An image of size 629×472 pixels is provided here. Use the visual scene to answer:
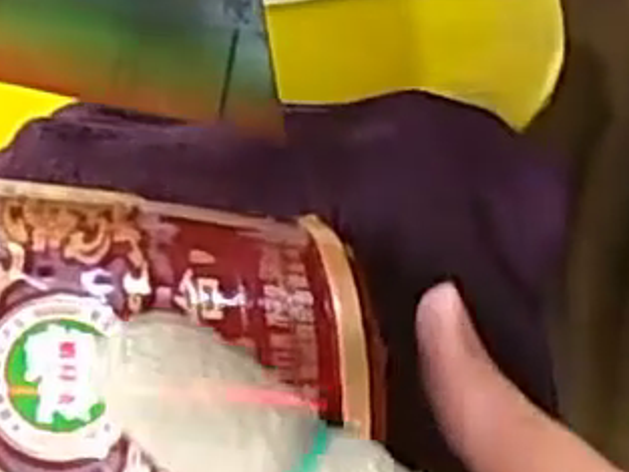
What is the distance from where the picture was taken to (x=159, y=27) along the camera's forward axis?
0.250 meters

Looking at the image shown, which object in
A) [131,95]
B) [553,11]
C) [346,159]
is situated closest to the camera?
[131,95]

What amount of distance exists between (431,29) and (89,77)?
4.39 inches

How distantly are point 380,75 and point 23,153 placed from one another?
95 mm

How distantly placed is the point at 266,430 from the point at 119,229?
46 millimetres

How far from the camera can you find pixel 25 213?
217mm

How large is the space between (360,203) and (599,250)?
163mm

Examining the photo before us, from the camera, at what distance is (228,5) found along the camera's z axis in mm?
255

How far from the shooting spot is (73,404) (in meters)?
0.201

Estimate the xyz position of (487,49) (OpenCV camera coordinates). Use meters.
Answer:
(0.045, -0.049, 0.330)

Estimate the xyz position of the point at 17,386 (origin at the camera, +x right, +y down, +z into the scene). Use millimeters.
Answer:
(-46, 23, 199)

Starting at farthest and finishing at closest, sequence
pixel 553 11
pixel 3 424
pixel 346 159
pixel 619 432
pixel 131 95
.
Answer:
pixel 619 432 > pixel 553 11 > pixel 346 159 > pixel 131 95 > pixel 3 424

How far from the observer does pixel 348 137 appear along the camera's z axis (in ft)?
0.944

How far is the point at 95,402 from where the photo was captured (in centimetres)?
20.2

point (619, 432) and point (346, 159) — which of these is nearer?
point (346, 159)

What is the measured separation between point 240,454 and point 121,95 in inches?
3.30

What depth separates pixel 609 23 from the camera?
0.429 m

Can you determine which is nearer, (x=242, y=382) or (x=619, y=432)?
(x=242, y=382)

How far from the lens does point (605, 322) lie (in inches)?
16.40

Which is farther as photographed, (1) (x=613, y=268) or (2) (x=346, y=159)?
(1) (x=613, y=268)

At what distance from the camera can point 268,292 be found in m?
0.223

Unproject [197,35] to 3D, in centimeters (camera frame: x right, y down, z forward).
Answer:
(-2.3, -4.0, 25.2)
